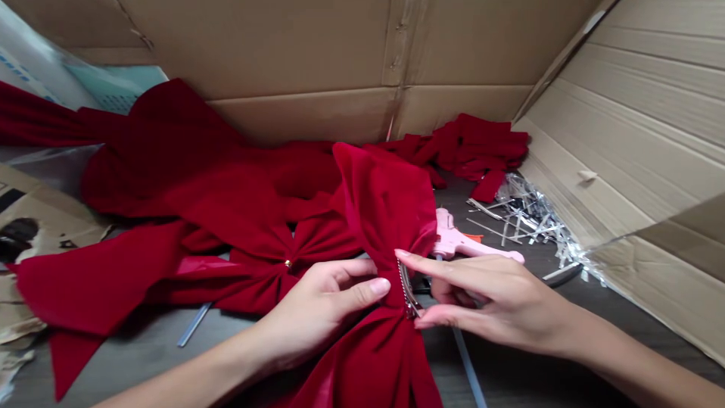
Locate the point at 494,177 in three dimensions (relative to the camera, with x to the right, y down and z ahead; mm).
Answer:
(240, -65, 456)

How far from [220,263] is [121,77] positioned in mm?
387

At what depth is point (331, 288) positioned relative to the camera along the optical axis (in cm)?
20.6

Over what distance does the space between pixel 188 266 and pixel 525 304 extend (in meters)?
0.30

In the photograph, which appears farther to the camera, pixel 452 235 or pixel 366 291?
pixel 452 235

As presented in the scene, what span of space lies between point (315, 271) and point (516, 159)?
0.44 metres

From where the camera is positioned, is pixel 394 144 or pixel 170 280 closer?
pixel 170 280

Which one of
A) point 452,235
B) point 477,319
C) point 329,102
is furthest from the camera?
point 329,102

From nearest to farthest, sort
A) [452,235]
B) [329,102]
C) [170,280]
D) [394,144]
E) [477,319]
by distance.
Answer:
[477,319] → [170,280] → [452,235] → [329,102] → [394,144]

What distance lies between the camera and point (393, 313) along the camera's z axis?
200 mm

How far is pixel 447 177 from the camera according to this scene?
0.48m

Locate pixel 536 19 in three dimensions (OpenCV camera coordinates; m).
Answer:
(0.251, -0.354, 0.340)

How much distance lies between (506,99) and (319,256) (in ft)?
1.66

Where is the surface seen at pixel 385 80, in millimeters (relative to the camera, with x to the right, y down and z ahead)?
(39, -277, 391)

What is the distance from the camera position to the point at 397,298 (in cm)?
20.6

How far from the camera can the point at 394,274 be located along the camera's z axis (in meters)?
0.21

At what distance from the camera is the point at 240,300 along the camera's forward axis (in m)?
0.25

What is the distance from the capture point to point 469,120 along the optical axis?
0.47 meters

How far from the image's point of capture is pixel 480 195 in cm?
42.8

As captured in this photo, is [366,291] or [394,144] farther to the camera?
[394,144]

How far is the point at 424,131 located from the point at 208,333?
1.801ft

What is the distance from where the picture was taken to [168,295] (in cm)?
25.1

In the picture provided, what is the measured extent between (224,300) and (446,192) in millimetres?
379
